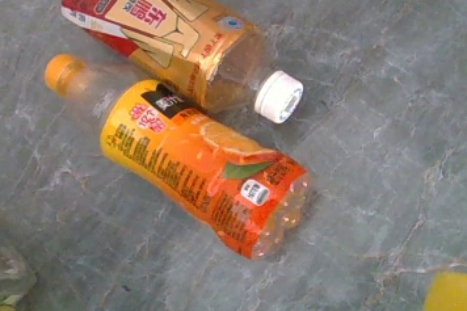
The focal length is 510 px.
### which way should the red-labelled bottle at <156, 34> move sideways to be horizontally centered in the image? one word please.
Right

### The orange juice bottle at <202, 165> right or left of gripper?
Right

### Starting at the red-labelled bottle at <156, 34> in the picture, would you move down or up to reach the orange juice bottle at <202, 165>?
Down

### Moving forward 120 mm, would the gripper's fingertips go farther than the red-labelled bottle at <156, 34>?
No

